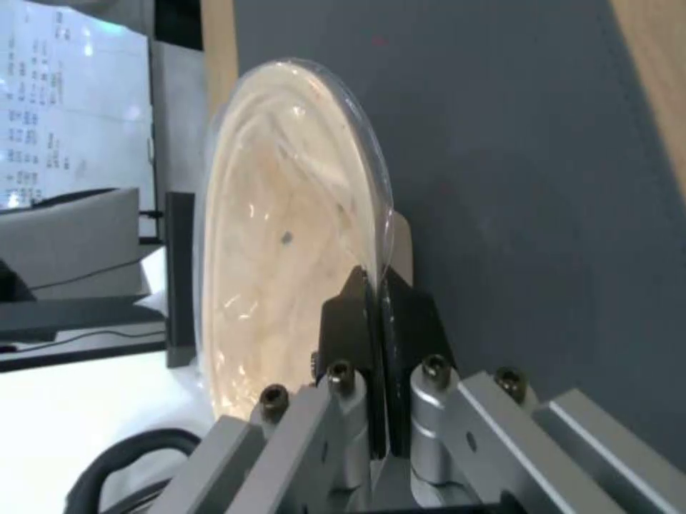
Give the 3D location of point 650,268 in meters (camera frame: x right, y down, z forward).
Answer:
(0.091, 0.002, 0.101)

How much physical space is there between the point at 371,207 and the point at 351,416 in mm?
67

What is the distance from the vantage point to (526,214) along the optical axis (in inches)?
5.26

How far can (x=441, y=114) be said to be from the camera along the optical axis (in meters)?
0.17

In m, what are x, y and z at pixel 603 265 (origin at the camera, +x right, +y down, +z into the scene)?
(0.085, 0.001, 0.112)

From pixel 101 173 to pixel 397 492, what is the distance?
8.759ft

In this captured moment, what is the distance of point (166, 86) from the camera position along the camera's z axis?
2.84m

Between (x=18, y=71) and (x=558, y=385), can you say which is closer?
(x=558, y=385)

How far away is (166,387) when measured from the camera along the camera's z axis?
597mm

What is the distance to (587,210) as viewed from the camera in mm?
115

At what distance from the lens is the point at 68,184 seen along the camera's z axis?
2.15 meters

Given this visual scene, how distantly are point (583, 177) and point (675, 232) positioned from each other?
28mm

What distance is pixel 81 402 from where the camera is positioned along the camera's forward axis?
1.754ft

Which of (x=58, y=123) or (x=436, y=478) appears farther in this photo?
(x=58, y=123)

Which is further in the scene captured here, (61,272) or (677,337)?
(61,272)

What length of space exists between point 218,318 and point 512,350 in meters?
0.15

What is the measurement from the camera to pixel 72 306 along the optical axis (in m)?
0.67

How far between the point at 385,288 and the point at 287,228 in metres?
0.07

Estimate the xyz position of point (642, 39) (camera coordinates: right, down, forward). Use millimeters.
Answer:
(89, -49, 101)

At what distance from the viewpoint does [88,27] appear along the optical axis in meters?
2.41

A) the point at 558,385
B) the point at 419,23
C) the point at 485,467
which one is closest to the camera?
the point at 485,467

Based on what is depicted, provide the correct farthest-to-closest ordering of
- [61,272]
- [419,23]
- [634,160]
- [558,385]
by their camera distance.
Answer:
[61,272] > [419,23] > [558,385] > [634,160]

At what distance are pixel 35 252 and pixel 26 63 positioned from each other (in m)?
1.49
